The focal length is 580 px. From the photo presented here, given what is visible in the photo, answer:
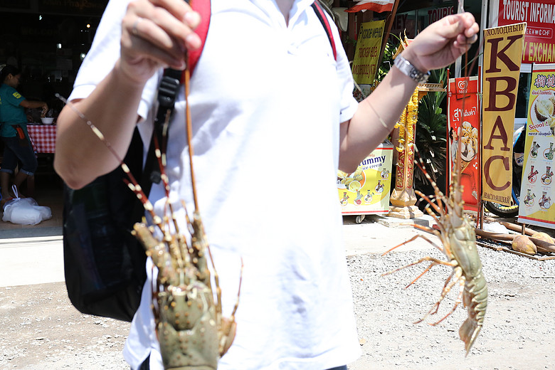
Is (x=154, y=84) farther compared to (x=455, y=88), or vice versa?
(x=455, y=88)

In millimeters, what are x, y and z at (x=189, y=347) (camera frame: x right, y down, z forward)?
(-161, 299, 1079)

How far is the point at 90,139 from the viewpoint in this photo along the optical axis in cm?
112

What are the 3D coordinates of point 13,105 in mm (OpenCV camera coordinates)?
(-3588, -1081, 8118)

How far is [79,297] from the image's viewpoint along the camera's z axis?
1.40 metres

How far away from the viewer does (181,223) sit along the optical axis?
123cm

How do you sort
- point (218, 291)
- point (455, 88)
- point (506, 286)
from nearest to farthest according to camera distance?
point (218, 291), point (506, 286), point (455, 88)

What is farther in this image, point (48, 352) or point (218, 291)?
point (48, 352)

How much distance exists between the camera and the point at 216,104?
46.2 inches

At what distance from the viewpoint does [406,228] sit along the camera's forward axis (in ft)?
23.9

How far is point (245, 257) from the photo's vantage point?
1221 millimetres

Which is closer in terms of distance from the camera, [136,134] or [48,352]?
[136,134]

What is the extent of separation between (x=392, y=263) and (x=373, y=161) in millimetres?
1896

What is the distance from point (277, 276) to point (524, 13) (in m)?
9.22

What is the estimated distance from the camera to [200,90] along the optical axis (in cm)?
117

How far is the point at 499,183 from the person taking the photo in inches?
248

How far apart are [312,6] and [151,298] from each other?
872 mm

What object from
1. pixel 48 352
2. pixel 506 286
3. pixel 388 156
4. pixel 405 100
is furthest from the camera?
pixel 388 156

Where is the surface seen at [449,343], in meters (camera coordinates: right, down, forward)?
(1.23, 1.14, 4.09)

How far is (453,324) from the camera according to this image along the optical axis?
439 centimetres

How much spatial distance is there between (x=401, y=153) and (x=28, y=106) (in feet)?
17.0

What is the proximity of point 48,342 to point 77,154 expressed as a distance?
3.40m

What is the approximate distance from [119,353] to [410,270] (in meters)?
3.03
